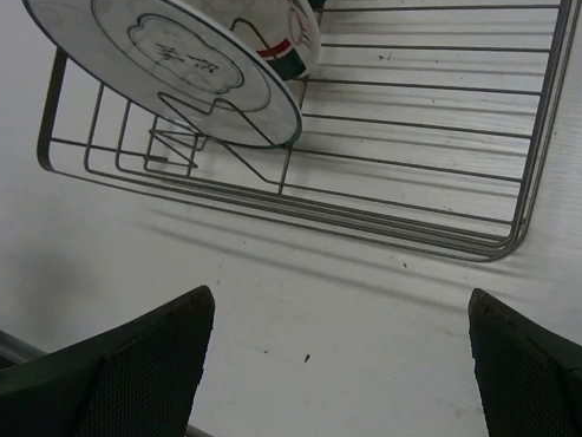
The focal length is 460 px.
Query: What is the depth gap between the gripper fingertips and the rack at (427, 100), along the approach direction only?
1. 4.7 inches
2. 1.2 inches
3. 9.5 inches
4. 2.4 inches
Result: 3
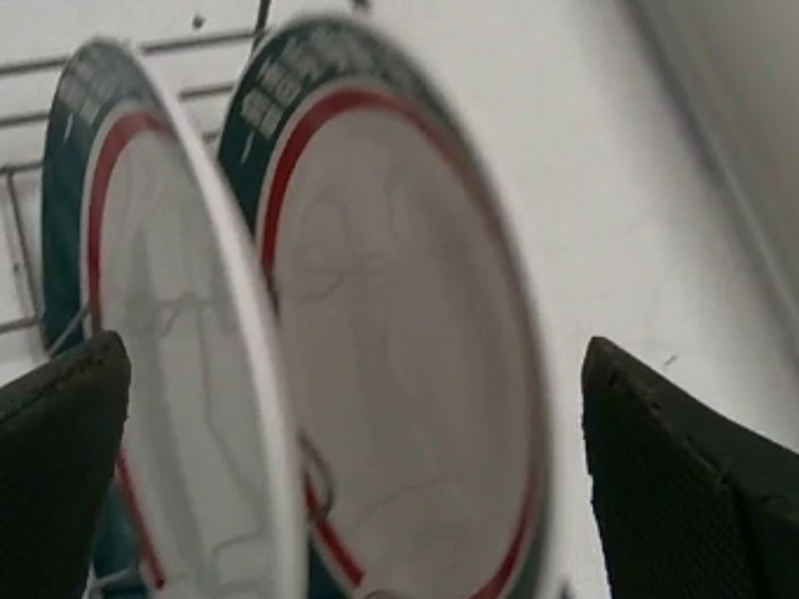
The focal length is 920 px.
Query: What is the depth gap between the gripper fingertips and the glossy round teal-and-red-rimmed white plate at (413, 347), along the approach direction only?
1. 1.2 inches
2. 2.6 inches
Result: 2
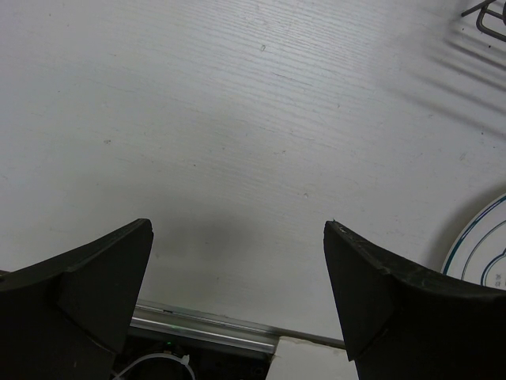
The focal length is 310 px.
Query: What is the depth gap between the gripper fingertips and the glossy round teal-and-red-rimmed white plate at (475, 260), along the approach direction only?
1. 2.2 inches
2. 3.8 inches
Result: 1
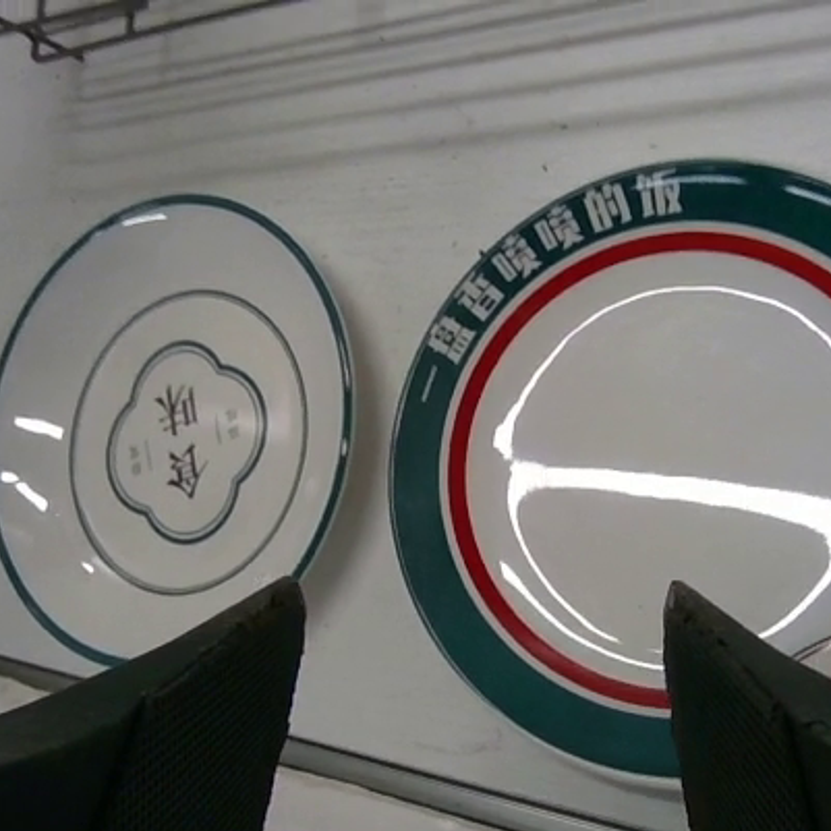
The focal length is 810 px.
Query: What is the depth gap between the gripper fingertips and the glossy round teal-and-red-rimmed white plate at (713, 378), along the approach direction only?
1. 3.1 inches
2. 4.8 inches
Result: 2
